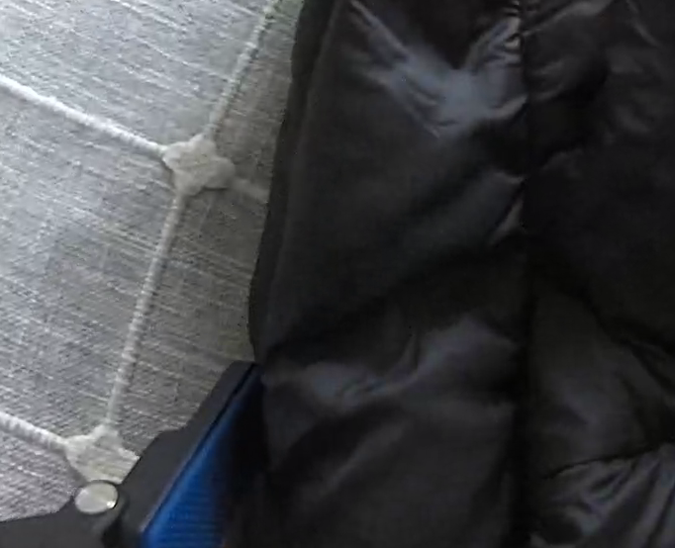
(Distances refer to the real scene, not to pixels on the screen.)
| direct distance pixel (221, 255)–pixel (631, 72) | 89 mm |
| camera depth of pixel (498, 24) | 91 mm |
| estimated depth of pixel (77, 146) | 123 mm |
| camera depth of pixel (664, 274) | 84 mm |
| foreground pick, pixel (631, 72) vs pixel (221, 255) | pixel (631, 72) |
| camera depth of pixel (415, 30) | 90 mm |
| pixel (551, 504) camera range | 82 mm |
